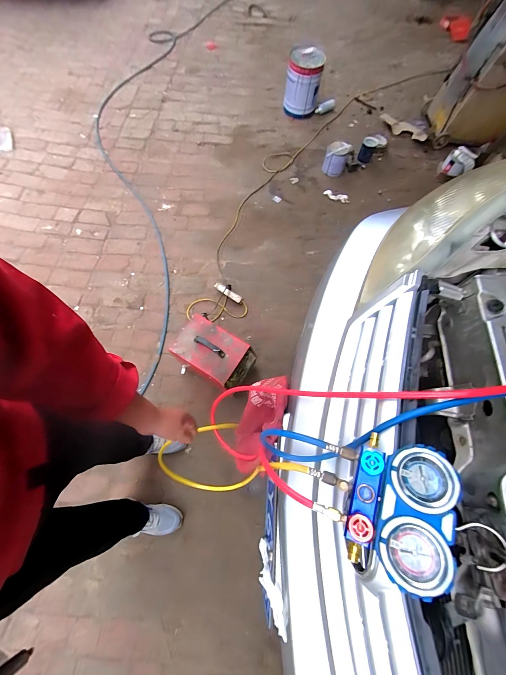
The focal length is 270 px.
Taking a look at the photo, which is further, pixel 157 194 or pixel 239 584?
pixel 157 194

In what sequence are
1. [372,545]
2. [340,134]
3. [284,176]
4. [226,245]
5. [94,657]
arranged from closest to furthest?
1. [372,545]
2. [94,657]
3. [226,245]
4. [284,176]
5. [340,134]

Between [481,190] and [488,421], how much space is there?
426mm

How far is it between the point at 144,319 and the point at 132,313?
9.1 cm

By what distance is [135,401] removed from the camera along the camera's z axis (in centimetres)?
53.3

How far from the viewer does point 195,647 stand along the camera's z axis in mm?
1041

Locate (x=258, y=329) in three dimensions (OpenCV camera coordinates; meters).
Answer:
(0.033, -0.043, 1.539)

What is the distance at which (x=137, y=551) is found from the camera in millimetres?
1160

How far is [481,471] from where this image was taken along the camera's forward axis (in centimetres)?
41.4

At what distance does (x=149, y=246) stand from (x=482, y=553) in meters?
1.86

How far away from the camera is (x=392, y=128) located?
7.184 ft

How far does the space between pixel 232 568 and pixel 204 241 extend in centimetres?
171.9

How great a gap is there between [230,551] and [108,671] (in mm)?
577

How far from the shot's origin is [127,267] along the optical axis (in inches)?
64.89

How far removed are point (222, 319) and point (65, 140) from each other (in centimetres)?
186.0

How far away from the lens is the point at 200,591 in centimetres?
110.7

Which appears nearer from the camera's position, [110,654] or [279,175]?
[110,654]

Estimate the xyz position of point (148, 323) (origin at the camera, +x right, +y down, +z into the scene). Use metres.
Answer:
(-0.585, -0.078, 1.513)

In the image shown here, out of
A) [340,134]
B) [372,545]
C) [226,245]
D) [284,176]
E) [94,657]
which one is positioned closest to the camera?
[372,545]

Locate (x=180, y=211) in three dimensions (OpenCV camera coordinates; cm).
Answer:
(-49.1, -84.9, 182.9)

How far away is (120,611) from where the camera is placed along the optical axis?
108.5 cm

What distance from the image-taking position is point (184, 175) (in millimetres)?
1922

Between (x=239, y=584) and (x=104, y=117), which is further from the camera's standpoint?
(x=104, y=117)
